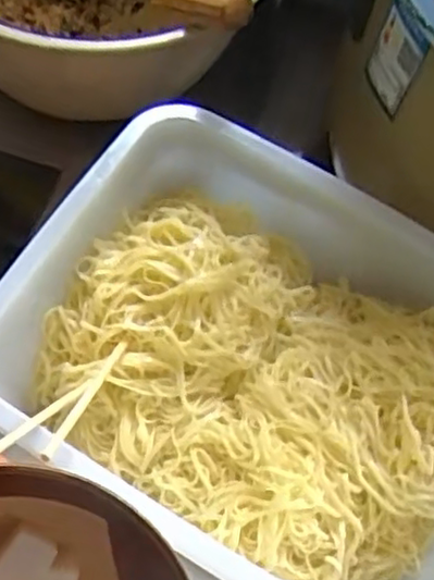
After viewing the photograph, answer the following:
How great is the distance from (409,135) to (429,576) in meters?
0.338

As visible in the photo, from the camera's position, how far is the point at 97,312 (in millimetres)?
507

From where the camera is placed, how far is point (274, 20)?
567 mm

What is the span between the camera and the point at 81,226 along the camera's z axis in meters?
0.506

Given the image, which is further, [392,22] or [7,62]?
[7,62]

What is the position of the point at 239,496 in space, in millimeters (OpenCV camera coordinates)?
(14, 129, 451)

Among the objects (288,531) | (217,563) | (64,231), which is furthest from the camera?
(64,231)

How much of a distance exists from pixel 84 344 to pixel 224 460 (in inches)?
4.89

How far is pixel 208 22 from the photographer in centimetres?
53.5

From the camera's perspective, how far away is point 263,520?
1.438 ft

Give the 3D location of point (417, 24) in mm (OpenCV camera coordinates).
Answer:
(112, -148, 446)

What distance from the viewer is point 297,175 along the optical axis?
53.0cm

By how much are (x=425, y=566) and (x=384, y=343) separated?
0.148m

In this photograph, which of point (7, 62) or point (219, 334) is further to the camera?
point (7, 62)

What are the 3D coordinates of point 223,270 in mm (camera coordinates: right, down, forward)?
(4, -12, 515)

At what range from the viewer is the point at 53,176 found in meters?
0.671

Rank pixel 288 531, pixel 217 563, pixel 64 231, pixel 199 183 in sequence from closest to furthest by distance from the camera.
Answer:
pixel 217 563 → pixel 288 531 → pixel 64 231 → pixel 199 183

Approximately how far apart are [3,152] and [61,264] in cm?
20.6

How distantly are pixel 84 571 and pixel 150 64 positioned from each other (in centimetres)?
37.3

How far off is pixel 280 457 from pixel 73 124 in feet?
1.210

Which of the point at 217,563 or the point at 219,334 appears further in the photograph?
the point at 219,334

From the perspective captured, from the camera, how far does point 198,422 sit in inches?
19.12

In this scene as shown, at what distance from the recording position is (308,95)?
628mm
